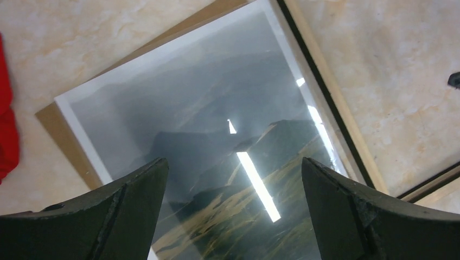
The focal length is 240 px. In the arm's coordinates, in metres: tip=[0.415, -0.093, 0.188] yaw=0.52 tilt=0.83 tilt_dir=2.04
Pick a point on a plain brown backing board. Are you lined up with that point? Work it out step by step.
Plain brown backing board: pixel (50, 116)
Spot straight below the gripper: (226, 140)
Error right in the image ≈ -0.223 m
Error up in the image ≈ 0.030 m
Image right, in the arm's axes = (cos(yaw), sin(yaw)) = (cos(0.52), sin(0.52)) = (0.868, 0.497)
Image up, in the arm's axes = (-sin(yaw), cos(yaw)) = (-0.497, 0.868)
Move = error right × image right + error up × image up = -0.223 × (0.868, 0.497) + 0.030 × (-0.497, 0.868) = (-0.208, -0.085) m
Target = tip + move = (0.415, -0.093) + (-0.208, -0.085) = (0.207, -0.178) m
Length of the move = √((-0.208)² + (-0.085)²) = 0.225 m
Lined up (within 0.02 m)? 0.225 ≥ 0.02, so no
